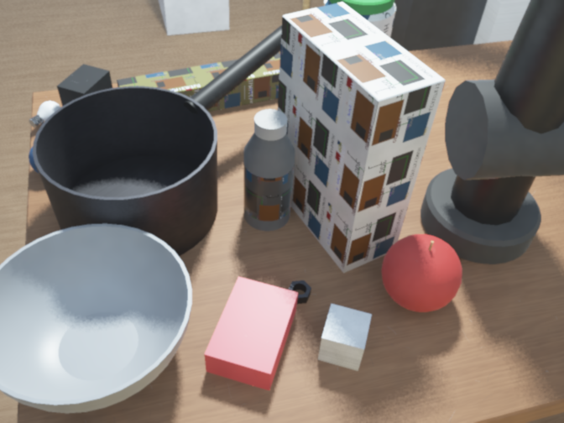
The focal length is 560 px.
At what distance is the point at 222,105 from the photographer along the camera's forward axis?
725 mm

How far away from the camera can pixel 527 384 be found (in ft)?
1.571

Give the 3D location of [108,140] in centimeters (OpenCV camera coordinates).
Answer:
(-19.2, -7.8, 62.3)

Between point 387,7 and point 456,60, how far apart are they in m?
0.242

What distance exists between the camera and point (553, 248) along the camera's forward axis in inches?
23.19

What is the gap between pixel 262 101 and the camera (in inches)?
29.32

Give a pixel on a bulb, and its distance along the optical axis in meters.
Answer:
(44,113), 0.672 meters

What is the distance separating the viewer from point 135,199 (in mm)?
478

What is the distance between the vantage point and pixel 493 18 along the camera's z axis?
174.3 centimetres

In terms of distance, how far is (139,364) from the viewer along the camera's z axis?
0.467 meters

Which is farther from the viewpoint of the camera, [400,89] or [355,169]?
[355,169]

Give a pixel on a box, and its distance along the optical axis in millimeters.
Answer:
[352,128], 450 millimeters

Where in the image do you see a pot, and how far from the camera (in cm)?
[141, 155], 65.2 cm

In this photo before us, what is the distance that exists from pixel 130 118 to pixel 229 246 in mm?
182

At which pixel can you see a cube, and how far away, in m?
(344, 336), 0.462 m

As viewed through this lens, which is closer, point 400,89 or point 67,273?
point 400,89

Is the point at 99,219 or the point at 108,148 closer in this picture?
the point at 99,219

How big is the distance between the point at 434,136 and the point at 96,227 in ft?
1.409

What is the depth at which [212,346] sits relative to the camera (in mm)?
458

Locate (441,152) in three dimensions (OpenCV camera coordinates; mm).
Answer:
(194, -72, 690)

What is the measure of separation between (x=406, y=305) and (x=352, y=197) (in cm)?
10.9
